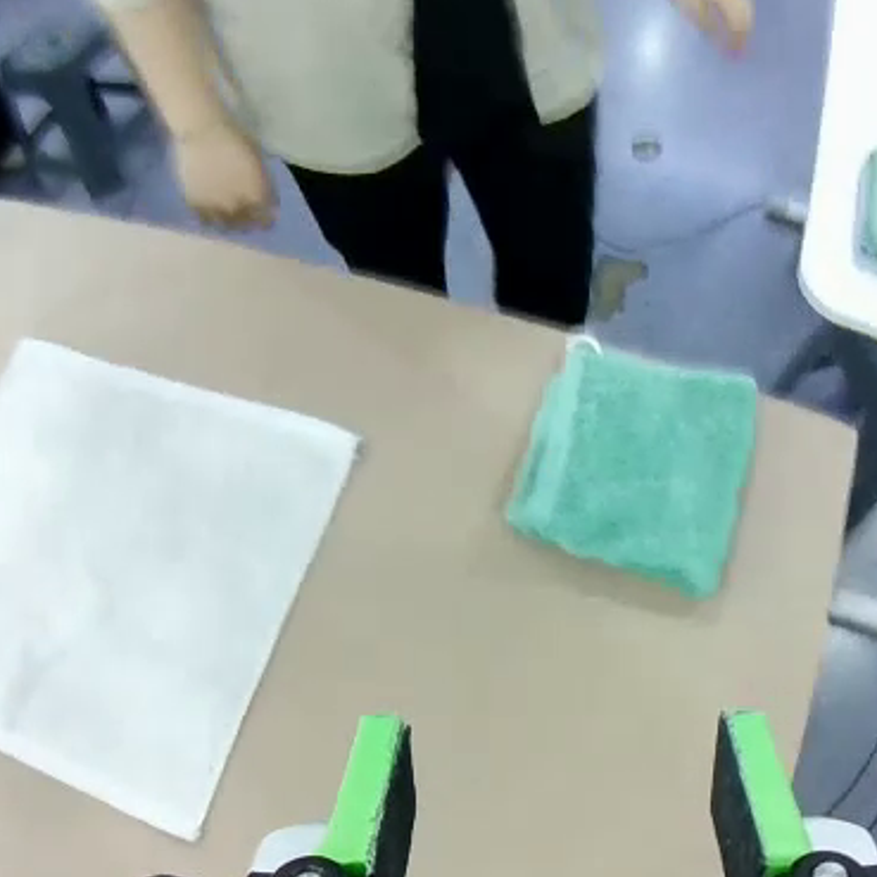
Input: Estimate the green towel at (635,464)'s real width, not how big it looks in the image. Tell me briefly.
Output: Width-wise, the green towel at (635,464) comes in at 17.1 cm.
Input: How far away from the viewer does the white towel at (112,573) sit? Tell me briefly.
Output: The white towel at (112,573) lies at roughly 62.2 cm from the camera.
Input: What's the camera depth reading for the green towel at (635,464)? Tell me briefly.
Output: The z-distance from the camera to the green towel at (635,464) is 65.8 cm.
